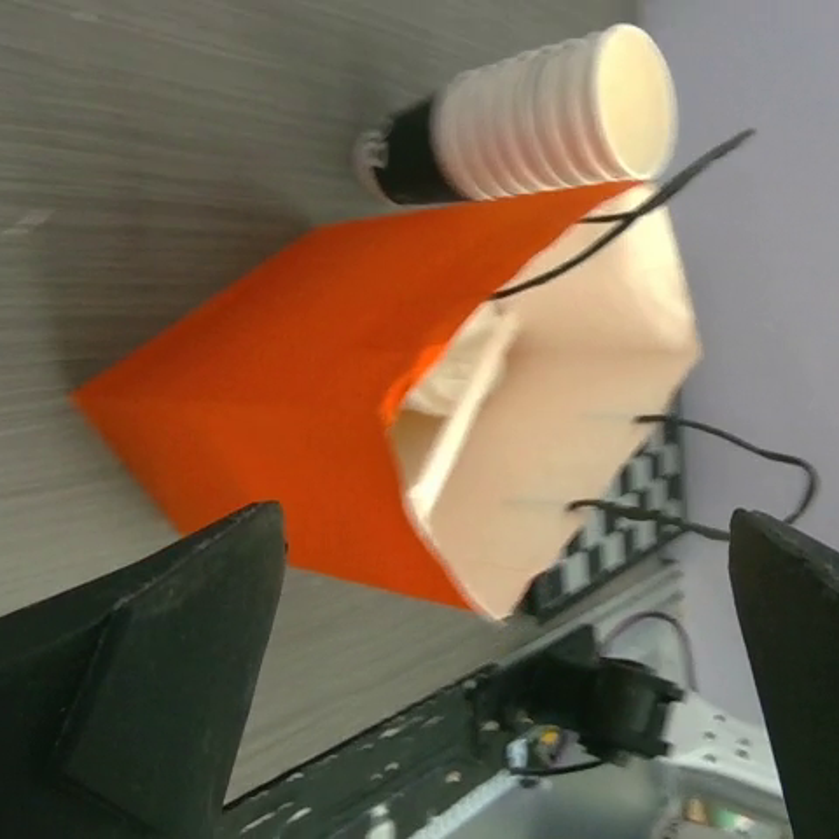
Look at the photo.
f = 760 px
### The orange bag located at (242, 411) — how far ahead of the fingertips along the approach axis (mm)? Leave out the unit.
123

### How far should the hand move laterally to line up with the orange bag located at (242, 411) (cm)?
left 11.2

